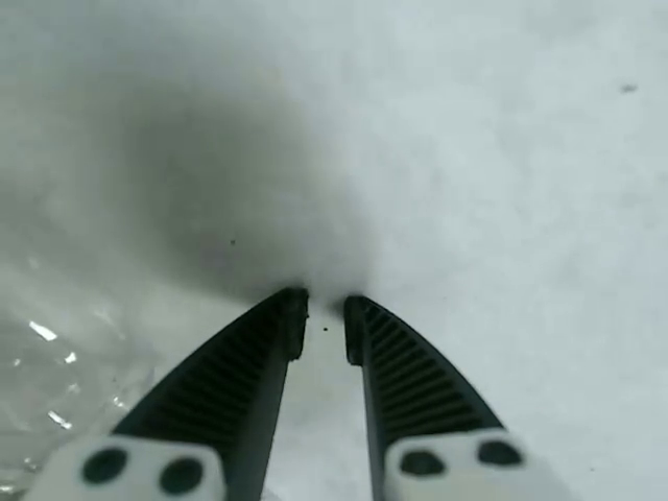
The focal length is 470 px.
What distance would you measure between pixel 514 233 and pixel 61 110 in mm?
112

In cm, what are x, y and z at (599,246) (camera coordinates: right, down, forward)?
(6.6, -0.1, 12.3)

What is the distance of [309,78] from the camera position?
0.10 m

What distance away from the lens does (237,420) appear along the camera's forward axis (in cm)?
8.7

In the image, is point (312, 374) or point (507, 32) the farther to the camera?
point (312, 374)

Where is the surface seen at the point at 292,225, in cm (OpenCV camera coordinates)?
(-1.4, -0.7, 12.3)

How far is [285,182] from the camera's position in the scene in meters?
0.12

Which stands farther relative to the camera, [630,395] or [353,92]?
[630,395]

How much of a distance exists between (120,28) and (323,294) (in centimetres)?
8.1

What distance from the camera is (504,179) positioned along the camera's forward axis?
4.36 inches

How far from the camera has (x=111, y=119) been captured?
0.11m

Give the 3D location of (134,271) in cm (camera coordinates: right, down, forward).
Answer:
(-6.0, 0.6, 13.4)

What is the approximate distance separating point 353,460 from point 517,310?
0.10 m

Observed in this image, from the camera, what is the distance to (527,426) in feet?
0.55

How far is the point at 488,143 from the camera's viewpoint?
0.11 m

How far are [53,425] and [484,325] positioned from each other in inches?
6.22

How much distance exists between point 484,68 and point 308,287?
0.07 m

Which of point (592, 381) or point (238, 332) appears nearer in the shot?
point (238, 332)

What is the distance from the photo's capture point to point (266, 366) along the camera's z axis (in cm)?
10.3

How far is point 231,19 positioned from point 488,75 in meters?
0.05

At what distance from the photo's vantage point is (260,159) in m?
0.11
